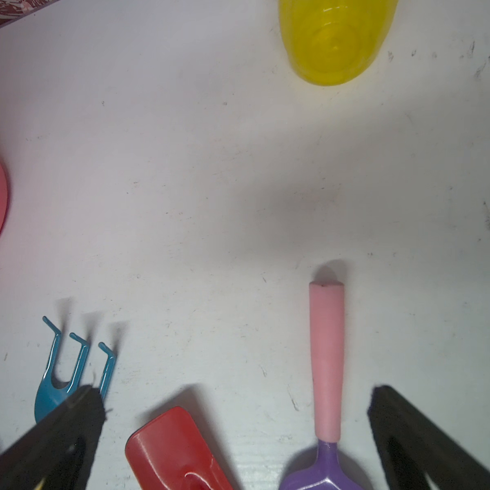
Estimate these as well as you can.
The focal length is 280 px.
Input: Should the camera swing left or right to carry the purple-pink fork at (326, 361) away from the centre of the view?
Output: Left
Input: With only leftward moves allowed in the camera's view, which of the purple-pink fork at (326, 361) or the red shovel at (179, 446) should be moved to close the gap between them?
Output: The purple-pink fork
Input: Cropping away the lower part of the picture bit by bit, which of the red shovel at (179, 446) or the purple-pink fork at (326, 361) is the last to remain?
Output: The purple-pink fork
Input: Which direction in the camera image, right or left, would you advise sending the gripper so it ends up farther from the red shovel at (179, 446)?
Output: Right
